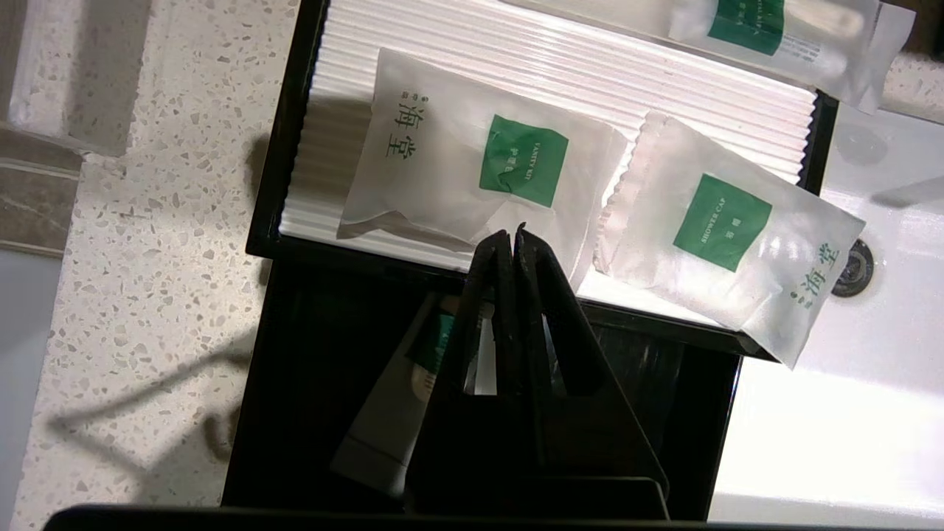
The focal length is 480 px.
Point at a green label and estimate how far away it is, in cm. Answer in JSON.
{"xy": [726, 216], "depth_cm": 18.2}
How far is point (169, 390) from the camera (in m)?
0.227
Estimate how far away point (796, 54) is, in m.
0.190
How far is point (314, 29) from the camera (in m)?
0.186
